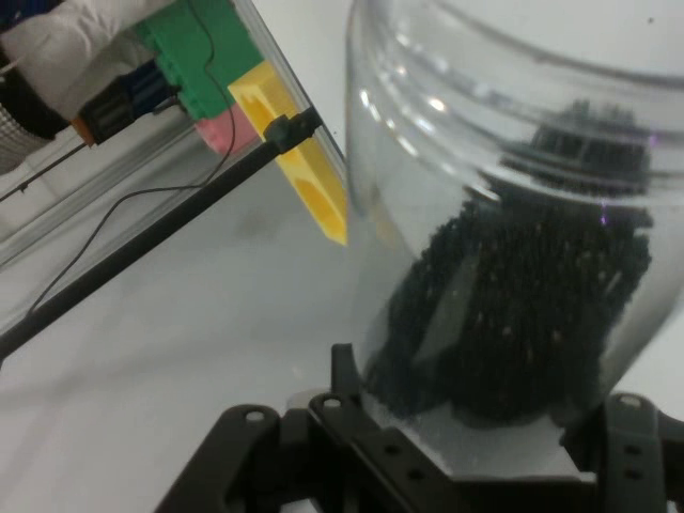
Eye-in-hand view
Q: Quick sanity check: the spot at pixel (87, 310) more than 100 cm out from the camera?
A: yes
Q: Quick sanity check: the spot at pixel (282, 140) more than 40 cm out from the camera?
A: yes
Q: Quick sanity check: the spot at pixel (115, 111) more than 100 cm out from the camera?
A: yes
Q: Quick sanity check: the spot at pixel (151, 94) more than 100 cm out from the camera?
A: yes
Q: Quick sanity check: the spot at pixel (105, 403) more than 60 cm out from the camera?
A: yes
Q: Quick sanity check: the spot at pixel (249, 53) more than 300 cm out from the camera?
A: no
